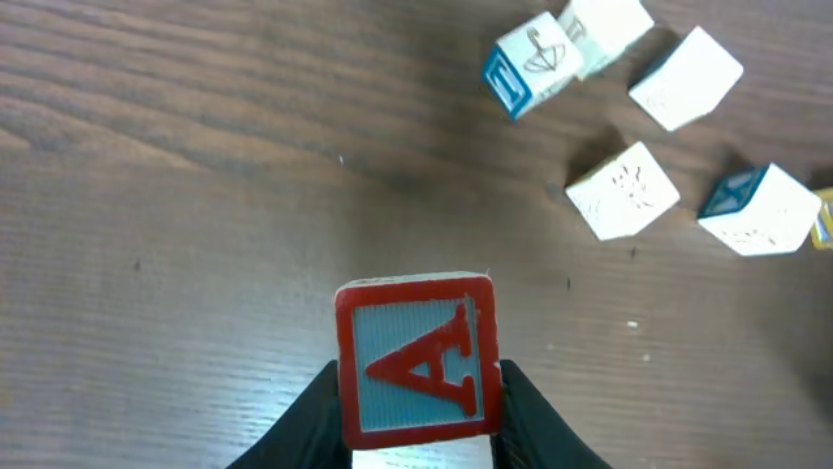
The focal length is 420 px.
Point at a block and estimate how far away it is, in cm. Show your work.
Position in the image: (414, 319)
Edge pixels: (409, 276), (425, 442)
Size in the image = √((425 − 409)² + (442 − 276)²) = 167 px
Physical size ≈ 3.0 cm
Depth = focal length × physical size / size in the image = 420 × 3.0 / 167 = 7.5 cm
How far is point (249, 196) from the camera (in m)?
0.20
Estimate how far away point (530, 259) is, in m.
0.21
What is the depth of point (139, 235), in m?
0.19
